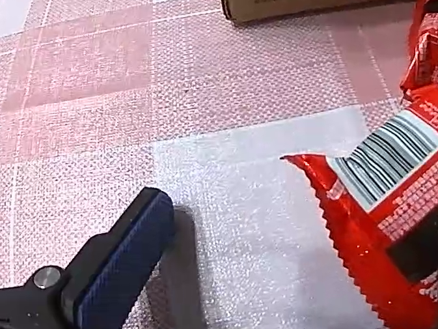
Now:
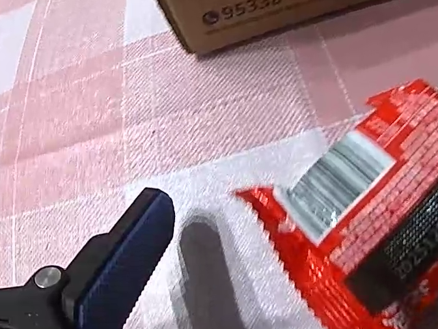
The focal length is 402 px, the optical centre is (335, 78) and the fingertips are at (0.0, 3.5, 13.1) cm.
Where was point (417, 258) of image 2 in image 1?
out of view
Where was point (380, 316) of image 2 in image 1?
[418, 285]
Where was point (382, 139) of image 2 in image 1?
[435, 120]
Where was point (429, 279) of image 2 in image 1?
out of view
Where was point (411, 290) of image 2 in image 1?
out of view
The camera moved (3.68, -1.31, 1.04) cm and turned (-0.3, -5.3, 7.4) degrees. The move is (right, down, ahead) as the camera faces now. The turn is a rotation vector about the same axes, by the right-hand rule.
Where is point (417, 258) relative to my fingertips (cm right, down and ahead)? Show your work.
In image 1: out of view, so can't triangulate
Estimated depth: about 12.0 cm
Right of the camera: about 2.7 cm
Down from the camera: about 5.9 cm
Offset = (right, down, depth) - fingertips = (2.7, 5.9, 12.0) - (0.0, 3.5, 13.1) = (2.7, 2.4, -1.1) cm
Between the fingers? no
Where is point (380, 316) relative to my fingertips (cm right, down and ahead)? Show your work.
In image 1: (418, 285)
Lens distortion: too large to triangulate
Estimated depth: about 11.5 cm
Right of the camera: about 1.5 cm
Down from the camera: about 7.9 cm
Offset = (right, down, depth) - fingertips = (1.5, 7.9, 11.5) - (0.0, 3.5, 13.1) = (1.5, 4.4, -1.6) cm
Between the fingers? no
